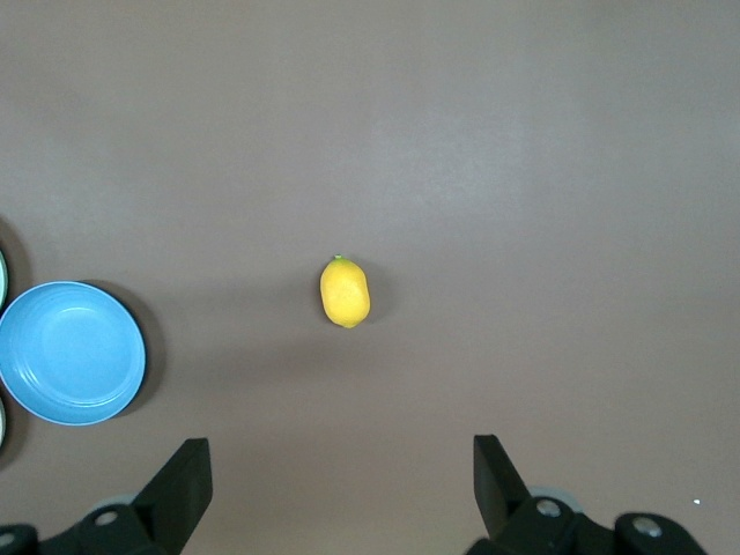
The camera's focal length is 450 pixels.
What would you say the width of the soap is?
not in the image
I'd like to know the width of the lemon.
2.3 in
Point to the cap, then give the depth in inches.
cap not found
